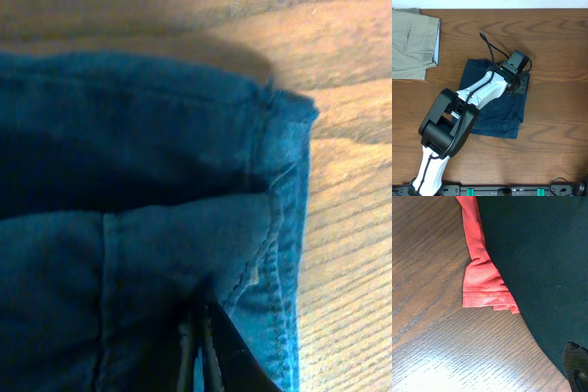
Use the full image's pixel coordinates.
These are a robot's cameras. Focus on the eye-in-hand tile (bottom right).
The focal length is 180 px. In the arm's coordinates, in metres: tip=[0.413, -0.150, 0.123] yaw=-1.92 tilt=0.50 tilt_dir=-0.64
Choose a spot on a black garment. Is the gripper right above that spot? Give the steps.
Black garment: at (574, 267)
Spot straight below the gripper: (459, 325)
Gap right in the picture ≈ 0.157 m
Gap up in the picture ≈ 0.078 m
Picture right, in the arm's axes = (cos(yaw), sin(yaw)) = (cos(-1.92), sin(-1.92)) = (-0.342, -0.940)
Picture up, in the arm's axes = (-sin(yaw), cos(yaw)) = (0.940, -0.342)
Move = gap right × picture right + gap up × picture up = 0.157 × (-0.342, -0.940) + 0.078 × (0.940, -0.342) = (0.020, -0.174) m
Goal = tip + move = (0.413, -0.150) + (0.020, -0.174) = (0.433, -0.324) m
Length of the move = √(0.020² + (-0.174)²) = 0.175 m
Lined up (within 0.02 m)? 0.175 ≥ 0.02, so no
